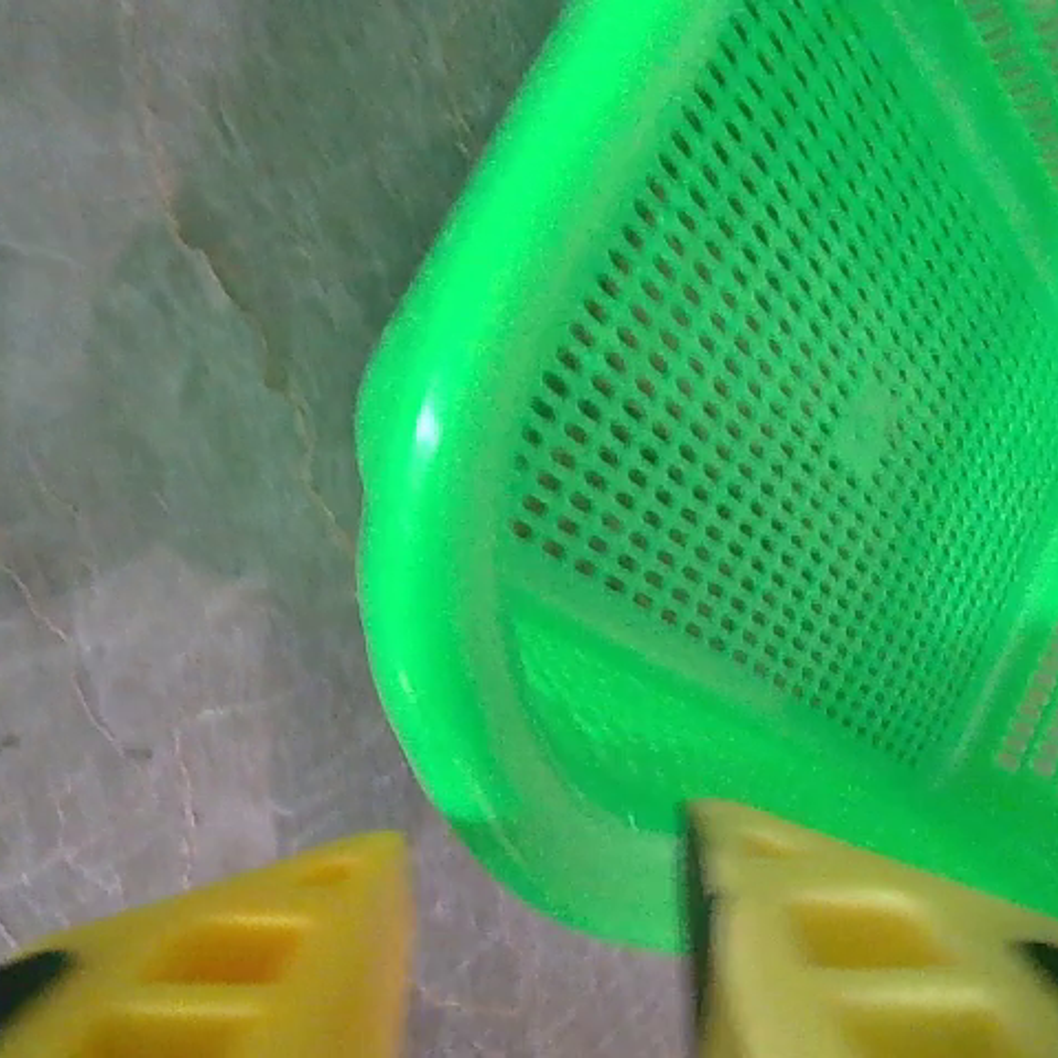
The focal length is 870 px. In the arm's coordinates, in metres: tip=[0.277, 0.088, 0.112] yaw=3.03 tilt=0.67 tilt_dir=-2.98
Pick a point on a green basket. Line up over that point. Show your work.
Green basket: at (801, 419)
Going straight down, the gripper lands at: (504, 822)
Error right in the image: about 0.164 m
Error up in the image: about 0.017 m
Image right, in the arm's axes = (cos(yaw), sin(yaw)) = (cos(3.03), sin(3.03)) = (-0.994, 0.111)
Image up, in the arm's axes = (-sin(yaw), cos(yaw)) = (-0.111, -0.994)
Move = error right * image right + error up * image up = 0.164 * (-0.994, 0.111) + 0.017 * (-0.111, -0.994) = (-0.165, 0.001) m
New position = tip + move = (0.277, 0.088) + (-0.165, 0.001) = (0.112, 0.089) m
Distance to move = sqrt((-0.165)^2 + 0.001^2) = 0.165 m
Already lined up (within 0.02 m)? 0.165 >= 0.02, so no
